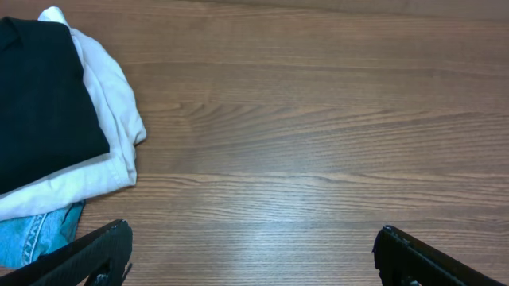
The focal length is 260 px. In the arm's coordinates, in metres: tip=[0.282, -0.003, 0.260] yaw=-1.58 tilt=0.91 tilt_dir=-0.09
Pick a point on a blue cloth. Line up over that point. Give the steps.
Blue cloth: at (36, 234)
Going straight down, the gripper lands at: (233, 258)
Error right in the image ≈ -0.228 m
Error up in the image ≈ 0.021 m
Image right, in the arm's axes = (cos(yaw), sin(yaw)) = (cos(-1.58), sin(-1.58)) = (-0.009, -1.000)
Image up, in the arm's axes = (-sin(yaw), cos(yaw)) = (1.000, -0.009)
Move = error right × image right + error up × image up = -0.228 × (-0.009, -1.000) + 0.021 × (1.000, -0.009) = (0.023, 0.228) m
New position = tip + move = (0.282, -0.003) + (0.023, 0.228) = (0.305, 0.225) m
Length of the move = √(0.023² + 0.228²) = 0.229 m
Lined up to begin with (within 0.02 m)? 0.229 ≥ 0.02, so no
